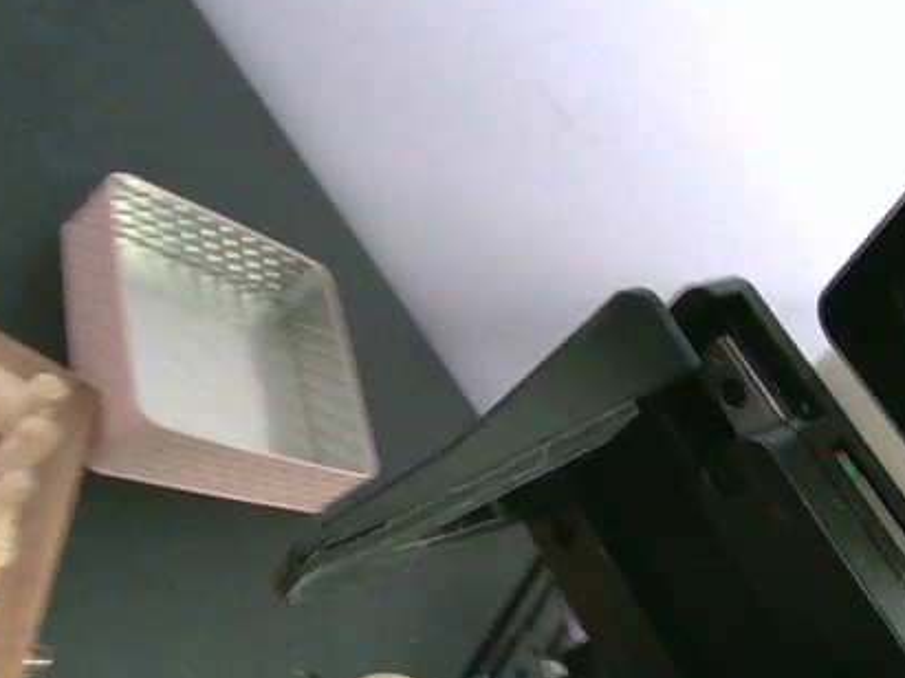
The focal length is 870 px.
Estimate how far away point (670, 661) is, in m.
0.173
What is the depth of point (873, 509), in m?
0.146
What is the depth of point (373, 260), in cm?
78.4
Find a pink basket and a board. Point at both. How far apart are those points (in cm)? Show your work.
Pink basket: at (227, 377), depth ≈ 55.2 cm
Board: at (18, 663), depth ≈ 33.9 cm
Offset in the image plane ≈ 13.4 cm
Depth offset = 55.2 - 33.9 = 21.3 cm
Distance = sqrt(offset in the image plane^2 + depth offset^2) = sqrt(13.4^2 + 21.3^2) = 25.2 cm
